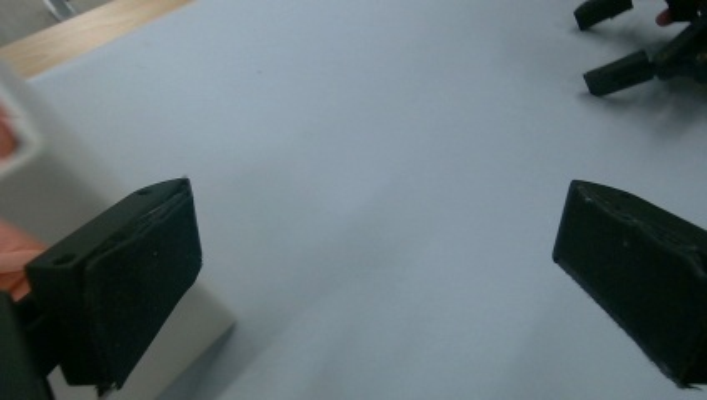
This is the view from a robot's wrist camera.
### From where this photo was taken, how far away is the surface at [361, 345]?
Somewhere near 194 mm.

### Compare the depth of the surface at [466, 29] and the surface at [280, 277]. Which is farther?
The surface at [466, 29] is the more distant one.

### How much extra depth does the surface at [117, 65] have over the surface at [84, 244]?
Close to 245 mm.

### In this picture, how far from the camera is the surface at [265, 244]?
The surface at [265, 244] sits about 223 mm away.

